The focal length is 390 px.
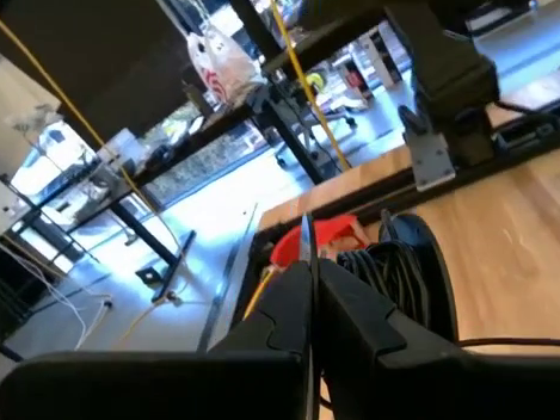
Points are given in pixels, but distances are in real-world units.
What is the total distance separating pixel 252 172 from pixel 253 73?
1.590m

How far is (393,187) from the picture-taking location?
0.577 meters

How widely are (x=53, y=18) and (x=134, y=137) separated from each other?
1.304 meters

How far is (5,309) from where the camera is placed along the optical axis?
3.710 m

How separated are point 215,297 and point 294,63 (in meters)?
1.734

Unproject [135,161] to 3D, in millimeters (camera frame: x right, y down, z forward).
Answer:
(-884, -295, 2329)

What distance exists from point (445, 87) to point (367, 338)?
455 millimetres

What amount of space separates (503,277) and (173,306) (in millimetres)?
2399

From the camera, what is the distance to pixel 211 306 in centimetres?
226.2

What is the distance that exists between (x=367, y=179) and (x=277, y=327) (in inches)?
24.04

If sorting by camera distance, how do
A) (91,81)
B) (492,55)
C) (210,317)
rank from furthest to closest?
(91,81) → (492,55) → (210,317)

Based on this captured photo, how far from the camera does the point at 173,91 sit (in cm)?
320.0

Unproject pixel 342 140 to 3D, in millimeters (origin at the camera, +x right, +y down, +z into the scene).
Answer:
(454, -514, 2871)

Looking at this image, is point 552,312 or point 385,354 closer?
point 385,354

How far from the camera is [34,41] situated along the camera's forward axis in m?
3.066

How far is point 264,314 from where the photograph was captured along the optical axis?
0.071m

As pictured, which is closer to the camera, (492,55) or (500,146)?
(500,146)

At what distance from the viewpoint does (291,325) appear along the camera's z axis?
6.7 cm

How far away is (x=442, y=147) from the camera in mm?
560

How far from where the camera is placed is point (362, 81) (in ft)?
10.070

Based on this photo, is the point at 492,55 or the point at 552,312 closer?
the point at 552,312

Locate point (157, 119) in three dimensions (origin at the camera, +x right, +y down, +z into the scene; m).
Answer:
(-1.069, -0.780, 3.315)

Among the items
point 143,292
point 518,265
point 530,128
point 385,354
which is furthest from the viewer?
point 143,292
